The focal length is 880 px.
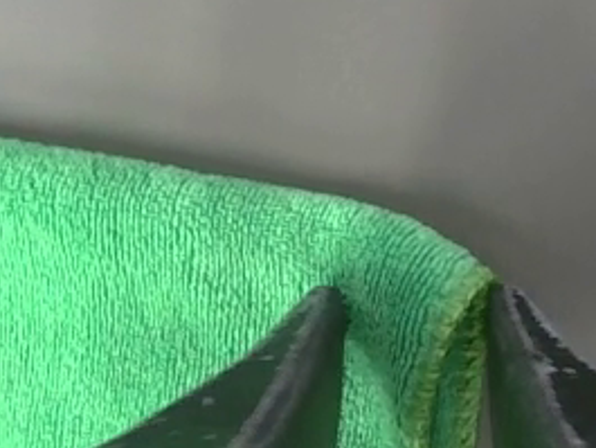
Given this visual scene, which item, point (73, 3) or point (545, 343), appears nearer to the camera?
point (545, 343)

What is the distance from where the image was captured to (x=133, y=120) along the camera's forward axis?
0.169 m

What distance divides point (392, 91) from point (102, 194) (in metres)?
0.055

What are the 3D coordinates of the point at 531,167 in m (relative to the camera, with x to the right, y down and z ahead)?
(0.039, -0.009, 0.145)

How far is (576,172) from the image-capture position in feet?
0.467

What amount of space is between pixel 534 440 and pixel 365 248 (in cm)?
6.5

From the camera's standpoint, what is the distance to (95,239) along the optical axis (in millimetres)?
164

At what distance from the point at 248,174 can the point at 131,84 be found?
1.09 inches

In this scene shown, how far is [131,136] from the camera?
0.556ft

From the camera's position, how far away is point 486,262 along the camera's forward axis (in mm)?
150

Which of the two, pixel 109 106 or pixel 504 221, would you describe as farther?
pixel 109 106

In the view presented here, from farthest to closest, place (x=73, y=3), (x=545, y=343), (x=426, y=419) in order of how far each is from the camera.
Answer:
1. (x=73, y=3)
2. (x=426, y=419)
3. (x=545, y=343)

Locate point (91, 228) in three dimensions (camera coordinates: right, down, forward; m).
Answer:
(-0.036, 0.001, 0.164)

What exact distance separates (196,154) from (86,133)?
23 millimetres

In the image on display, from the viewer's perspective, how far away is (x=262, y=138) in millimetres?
161

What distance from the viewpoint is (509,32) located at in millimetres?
142

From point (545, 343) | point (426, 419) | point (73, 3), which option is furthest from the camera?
point (73, 3)

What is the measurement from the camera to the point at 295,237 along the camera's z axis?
15.2 cm

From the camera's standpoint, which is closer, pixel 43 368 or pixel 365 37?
pixel 365 37

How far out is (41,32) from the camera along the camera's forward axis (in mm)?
172

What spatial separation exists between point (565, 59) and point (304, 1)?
46 mm

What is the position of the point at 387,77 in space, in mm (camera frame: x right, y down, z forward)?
(16, -25, 151)
